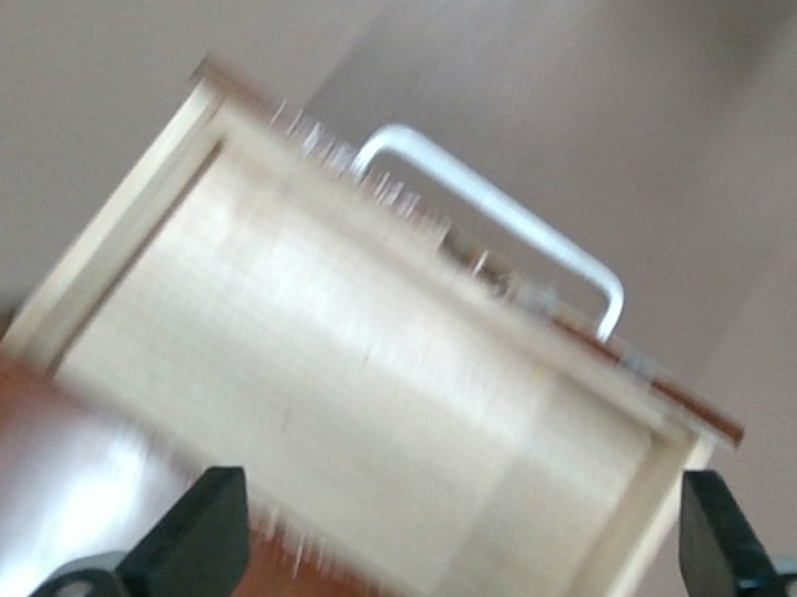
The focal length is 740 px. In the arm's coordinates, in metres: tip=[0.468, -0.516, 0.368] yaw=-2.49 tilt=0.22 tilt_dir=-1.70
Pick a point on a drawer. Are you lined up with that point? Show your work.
Drawer: at (371, 377)
Spot straight below the gripper: (425, 374)
Offset right in the picture ≈ -0.028 m
Offset up in the picture ≈ -0.001 m
Picture right, in the arm's axes = (cos(yaw), sin(yaw)) = (cos(-2.49), sin(-2.49)) = (-0.795, -0.606)
Picture up, in the arm's axes = (-sin(yaw), cos(yaw)) = (0.606, -0.795)
Move = offset right × picture right + offset up × picture up = -0.028 × (-0.795, -0.606) + (-0.001) × (0.606, -0.795) = (0.022, 0.018) m
New position = tip + move = (0.468, -0.516) + (0.022, 0.018) = (0.490, -0.498) m
Distance to move = √(0.022² + 0.018²) = 0.028 m
Lined up (within 0.02 m)? 0.028 ≥ 0.02, so no
